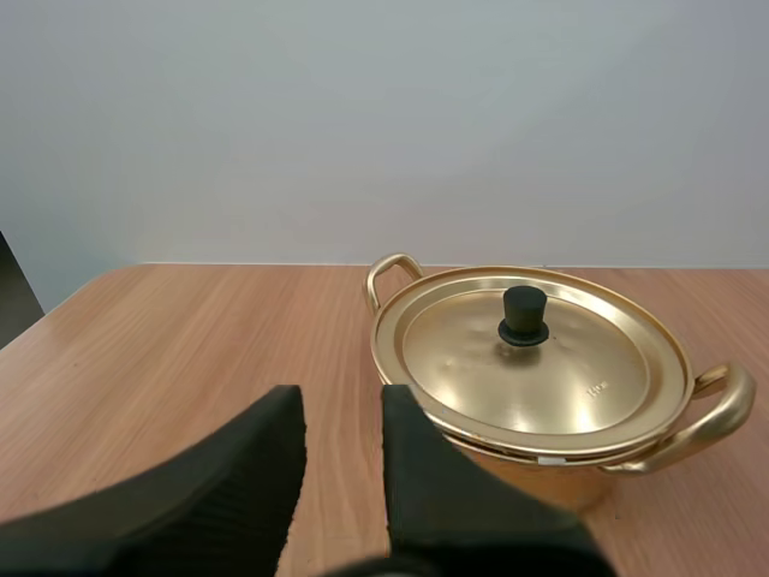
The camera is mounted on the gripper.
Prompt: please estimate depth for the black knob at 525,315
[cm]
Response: 24.4 cm.

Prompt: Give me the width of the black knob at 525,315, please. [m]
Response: 0.020 m.

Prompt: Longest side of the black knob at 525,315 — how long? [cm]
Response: 3.3 cm.

